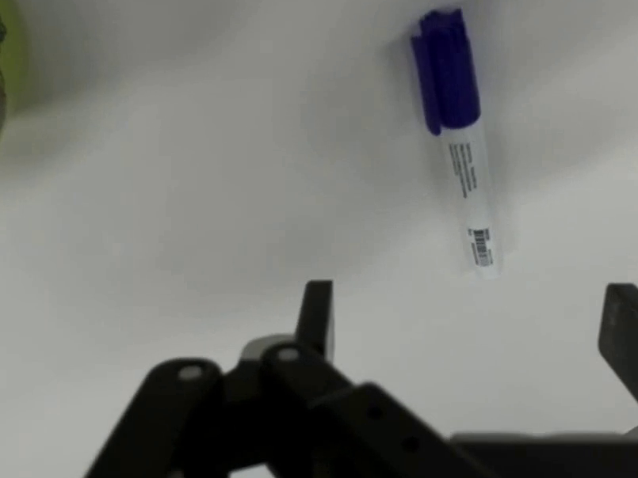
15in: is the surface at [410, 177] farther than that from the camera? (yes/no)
No
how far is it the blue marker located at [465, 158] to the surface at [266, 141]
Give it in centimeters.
7.9cm
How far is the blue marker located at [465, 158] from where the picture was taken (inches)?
9.0in
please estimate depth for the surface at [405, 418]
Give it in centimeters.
9.2cm
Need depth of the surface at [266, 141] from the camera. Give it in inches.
8.7in
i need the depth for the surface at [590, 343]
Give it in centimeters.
34.4cm
